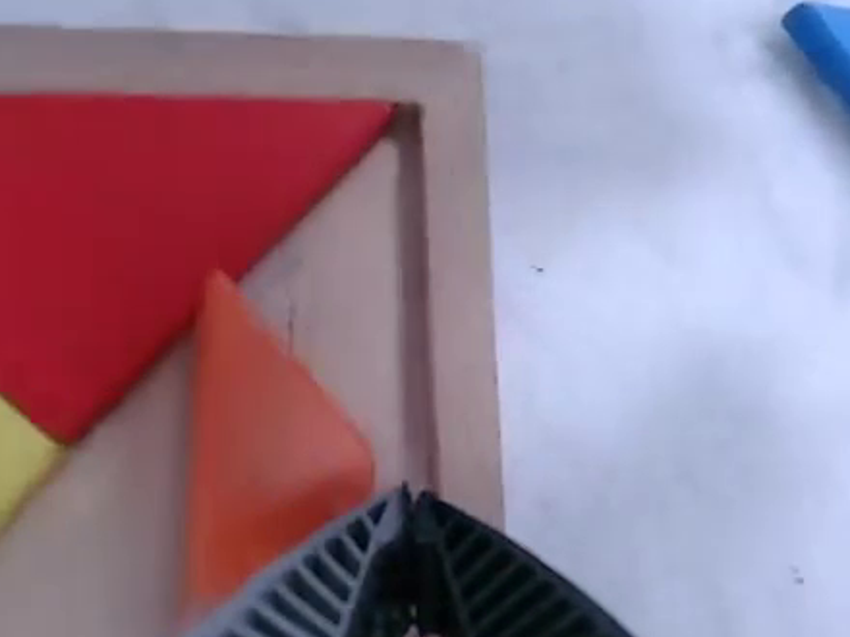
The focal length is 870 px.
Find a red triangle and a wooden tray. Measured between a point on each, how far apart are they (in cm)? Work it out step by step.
Red triangle: pixel (49, 234), depth: about 12.4 cm
Wooden tray: pixel (375, 288), depth: about 13.7 cm
Offset in the image plane: about 4.5 cm
Depth offset = 13.7 - 12.4 = 1.3 cm
Straight-line distance = sqrt(offset in the image plane^2 + depth offset^2) = sqrt(4.5^2 + 1.3^2) = 4.7 cm
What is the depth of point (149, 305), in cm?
12.6
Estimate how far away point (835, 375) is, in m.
0.15
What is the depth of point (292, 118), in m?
0.13
